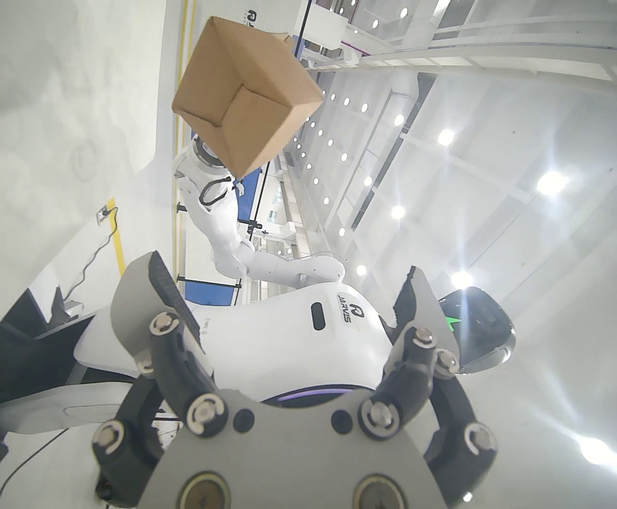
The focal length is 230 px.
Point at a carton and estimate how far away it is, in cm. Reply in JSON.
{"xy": [246, 103], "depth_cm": 17.6}
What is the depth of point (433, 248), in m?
4.37
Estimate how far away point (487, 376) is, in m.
3.07
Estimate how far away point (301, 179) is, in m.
8.39
